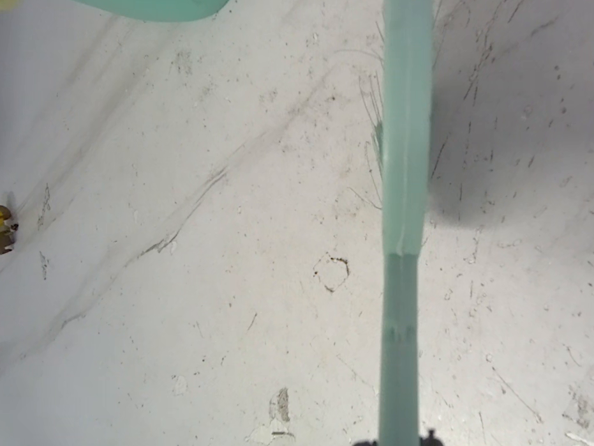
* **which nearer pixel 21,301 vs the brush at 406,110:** brush at 406,110
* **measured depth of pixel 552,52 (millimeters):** 159
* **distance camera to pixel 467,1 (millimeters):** 185
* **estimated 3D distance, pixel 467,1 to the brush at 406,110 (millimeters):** 137
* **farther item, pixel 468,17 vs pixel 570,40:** pixel 468,17
